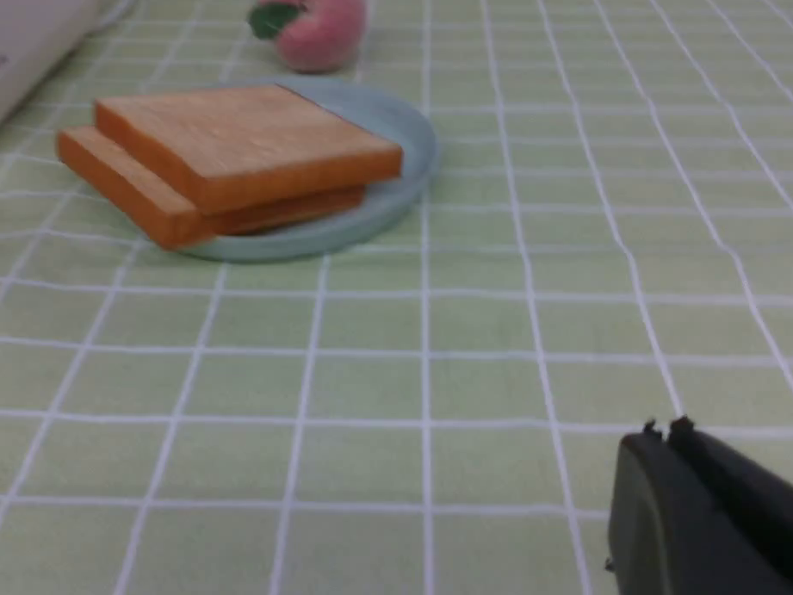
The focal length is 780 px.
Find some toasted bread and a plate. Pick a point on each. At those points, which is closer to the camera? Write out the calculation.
Toasted bread: at (249, 148), depth ≈ 37.4 cm
Plate: at (360, 103), depth ≈ 49.3 cm
Comparison: 37.4 < 49.3
Closer: toasted bread
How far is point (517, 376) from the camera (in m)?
0.31
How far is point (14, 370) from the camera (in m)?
0.32
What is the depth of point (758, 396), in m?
0.30
